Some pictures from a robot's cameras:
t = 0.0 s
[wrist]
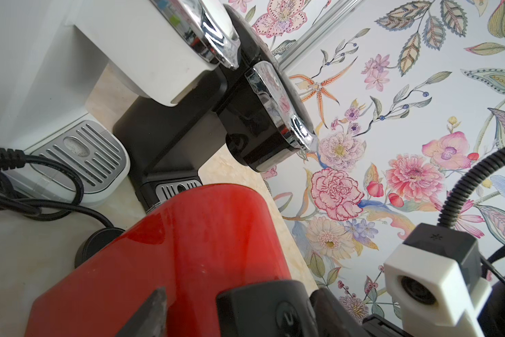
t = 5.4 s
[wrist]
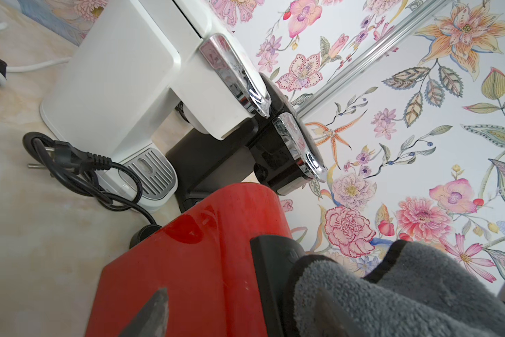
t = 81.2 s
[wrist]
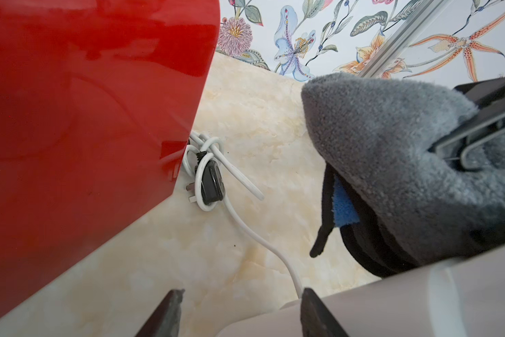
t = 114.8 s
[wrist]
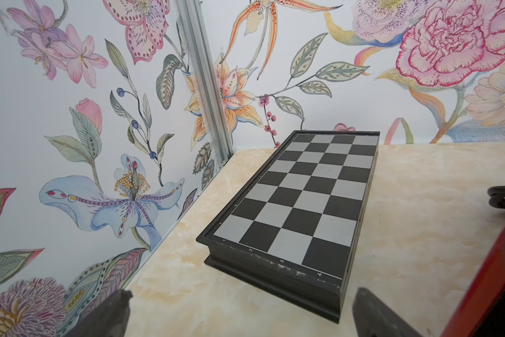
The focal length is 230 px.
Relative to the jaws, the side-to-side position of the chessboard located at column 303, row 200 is 8 cm right.
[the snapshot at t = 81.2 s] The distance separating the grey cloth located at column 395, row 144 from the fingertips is 9 cm.
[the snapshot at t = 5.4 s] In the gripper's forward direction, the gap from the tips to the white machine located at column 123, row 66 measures 21 cm.
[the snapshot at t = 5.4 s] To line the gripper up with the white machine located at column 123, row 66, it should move 13 cm left and 7 cm up.
